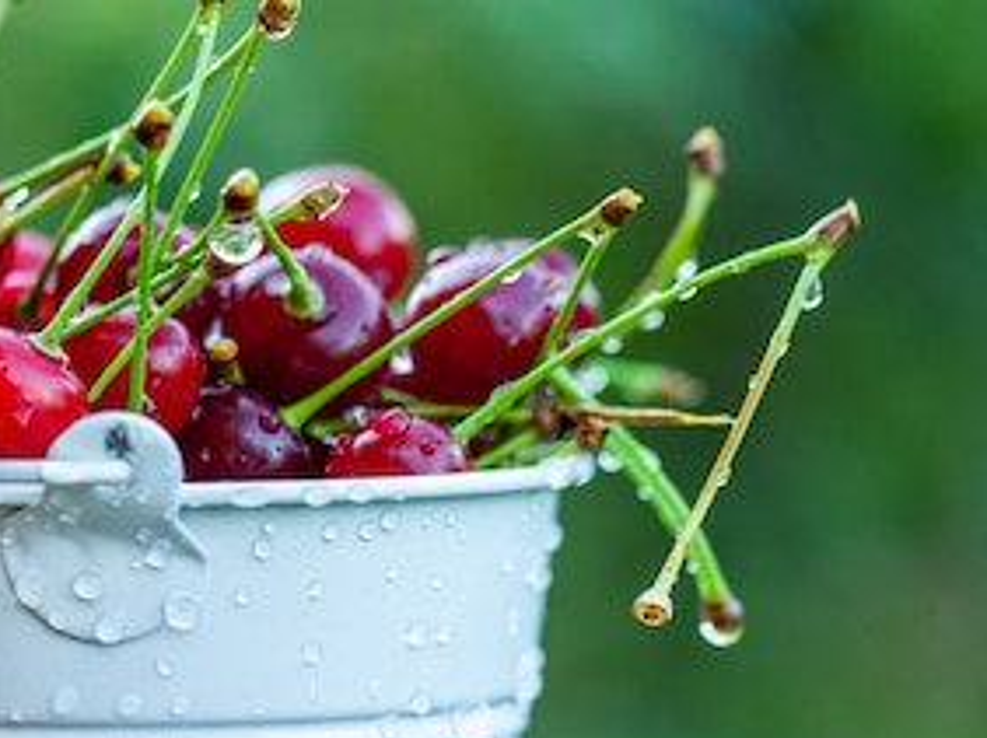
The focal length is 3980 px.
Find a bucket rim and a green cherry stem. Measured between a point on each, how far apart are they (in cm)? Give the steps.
Bucket rim: at (82, 473), depth ≈ 37.4 cm
Green cherry stem: at (750, 403), depth ≈ 37.8 cm
Difference across the image ≈ 6.4 cm
Depth difference = 37.8 - 37.4 = 0.4 cm
Total distance = √(difference across the image² + depth difference²) = √(6.4² + 0.4²) = 6.4 cm
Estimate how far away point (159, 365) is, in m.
0.39
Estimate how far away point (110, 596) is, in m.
0.38
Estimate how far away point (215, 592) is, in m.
0.38
